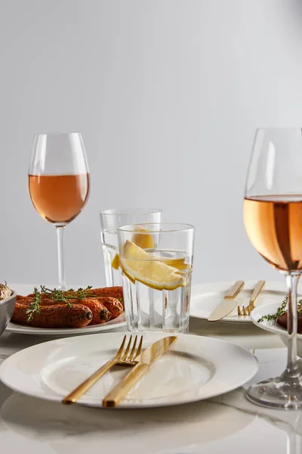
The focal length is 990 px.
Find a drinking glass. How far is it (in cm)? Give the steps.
Pixel: (59, 182)
Endpoints: (57, 134), (60, 288)
Size in the image = √((60 − 57)² + (288 − 134)²) = 154 px
Actual size ≈ 21.3 cm
Depth = focal length × actual size ÷ size in the image = 990 × 21.3 ÷ 154 = 136.9 cm
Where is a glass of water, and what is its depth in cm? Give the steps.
Pixel: (156, 275)
Endpoints: (155, 223), (158, 329)
Size in the image = √((158 − 155)² + (329 − 223)²) = 106 px
Actual size ≈ 12.3 cm
Depth = focal length × actual size ÷ size in the image = 990 × 12.3 ÷ 106 = 114.9 cm
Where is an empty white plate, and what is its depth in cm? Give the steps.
Pixel: (220, 290)
Endpoints: (190, 303), (286, 293)
Size in the image = √((286 − 190)² + (303 − 293)²) = 97 px
Actual size ≈ 12.7 cm
Depth = focal length × actual size ÷ size in the image = 990 × 12.7 ÷ 97 = 129.6 cm
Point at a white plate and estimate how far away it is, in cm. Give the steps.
Pixel: (58, 331)
Endpoints: (10, 321), (124, 324)
Size in the image = √((124 − 10)² + (324 − 321)²) = 114 px
Actual size ≈ 13.2 cm
Depth = focal length × actual size ÷ size in the image = 990 × 13.2 ÷ 114 = 114.6 cm
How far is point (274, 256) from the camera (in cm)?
96.5
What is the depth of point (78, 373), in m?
1.00
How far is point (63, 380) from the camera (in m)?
0.98
